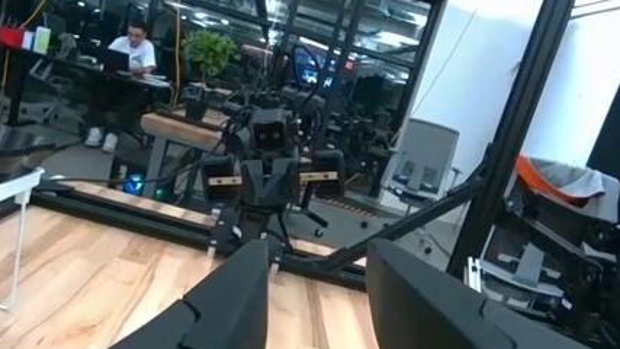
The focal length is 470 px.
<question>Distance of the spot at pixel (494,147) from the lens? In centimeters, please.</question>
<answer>76.1 centimeters</answer>
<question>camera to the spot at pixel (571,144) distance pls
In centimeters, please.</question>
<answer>408.3 centimeters</answer>
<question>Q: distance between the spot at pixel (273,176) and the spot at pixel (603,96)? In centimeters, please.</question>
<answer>417.8 centimeters</answer>
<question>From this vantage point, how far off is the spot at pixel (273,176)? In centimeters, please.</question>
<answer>60.0 centimeters</answer>
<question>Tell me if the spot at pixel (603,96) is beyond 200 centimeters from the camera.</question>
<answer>Yes</answer>
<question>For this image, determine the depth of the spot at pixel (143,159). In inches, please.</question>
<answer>101.6 inches</answer>
